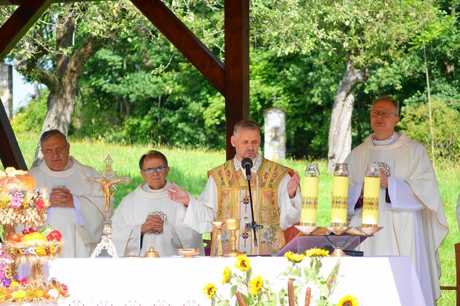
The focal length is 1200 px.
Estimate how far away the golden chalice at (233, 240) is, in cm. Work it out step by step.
Edge pixels: (233, 218), (233, 256)
Actual size parallel to the image plane ≈ 22.8 cm
Size in the image = 256 − 218 = 38 px
Depth = focal length × actual size ÷ size in the image = 1200 × 22.8 ÷ 38 = 720.0 cm
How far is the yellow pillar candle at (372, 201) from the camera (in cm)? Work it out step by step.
Edge pixels: (372, 177), (369, 226)
Actual size parallel to the image plane ≈ 27.9 cm
Size in the image = √((372 − 369)² + (226 − 177)²) = 49 px
Depth = focal length × actual size ÷ size in the image = 1200 × 27.9 ÷ 49 = 683.3 cm
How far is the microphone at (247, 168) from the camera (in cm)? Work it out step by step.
Edge pixels: (247, 157), (247, 180)
Actual size parallel to the image plane ≈ 13.4 cm
Size in the image = 180 − 157 = 23 px
Depth = focal length × actual size ÷ size in the image = 1200 × 13.4 ÷ 23 = 699.1 cm
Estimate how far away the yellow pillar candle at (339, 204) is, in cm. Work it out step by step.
Edge pixels: (340, 176), (338, 226)
Actual size parallel to the image plane ≈ 28.2 cm
Size in the image = √((340 − 338)² + (226 − 176)²) = 50 px
Depth = focal length × actual size ÷ size in the image = 1200 × 28.2 ÷ 50 = 676.8 cm
